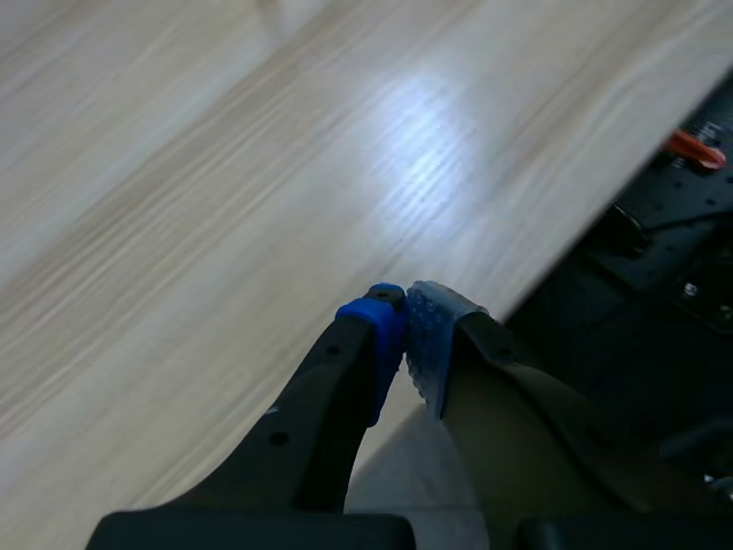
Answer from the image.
Looking through the camera, the spot at pixel [432, 265] is about 7.8 in away.
The distance between the lens and the spot at pixel [457, 303] is 4.2 in.
Seen from the camera, the spot at pixel [550, 203] lies at a depth of 7.8 in.
In this image, the depth of the spot at pixel [330, 261] is roughly 8.2 in.
Measured from the camera, the spot at pixel [288, 273] is 8.3 in away.
The range offset of the spot at pixel [457, 260] beyond the spot at pixel [521, 424] is 4.7 in.
